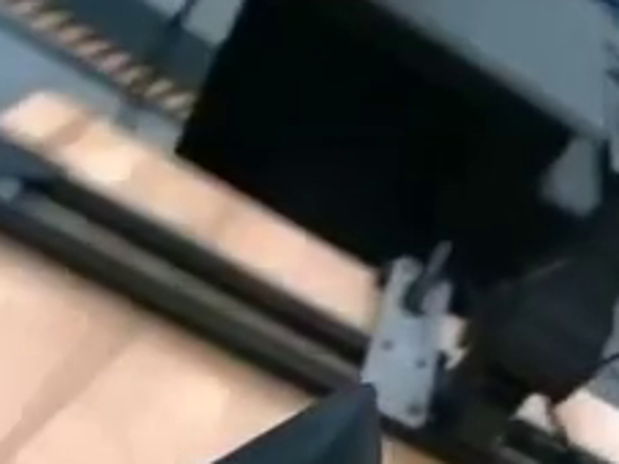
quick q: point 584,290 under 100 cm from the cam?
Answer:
yes
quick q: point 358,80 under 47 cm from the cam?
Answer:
no
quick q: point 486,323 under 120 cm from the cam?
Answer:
yes
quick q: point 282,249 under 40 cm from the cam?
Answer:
no
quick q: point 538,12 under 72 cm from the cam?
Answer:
no
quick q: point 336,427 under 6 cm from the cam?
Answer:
no
